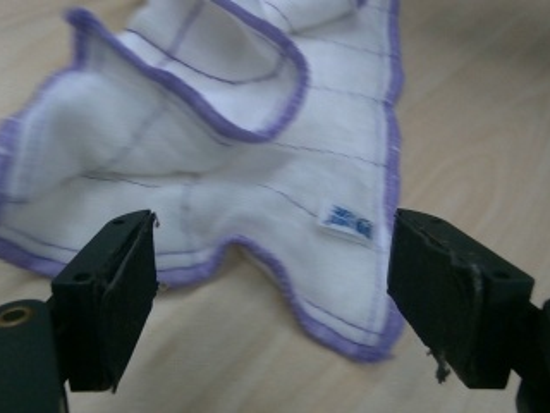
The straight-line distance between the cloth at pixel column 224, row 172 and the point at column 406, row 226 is 0.093 metres.
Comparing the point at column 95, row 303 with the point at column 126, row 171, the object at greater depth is the point at column 126, row 171.
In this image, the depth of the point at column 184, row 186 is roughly 0.157 metres.
